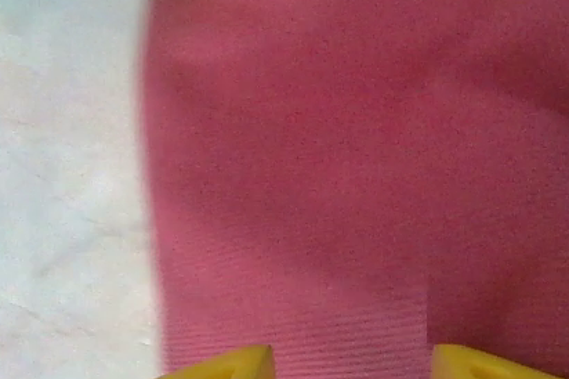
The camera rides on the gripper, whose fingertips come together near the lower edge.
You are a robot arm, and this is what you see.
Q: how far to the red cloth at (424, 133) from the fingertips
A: 67 mm
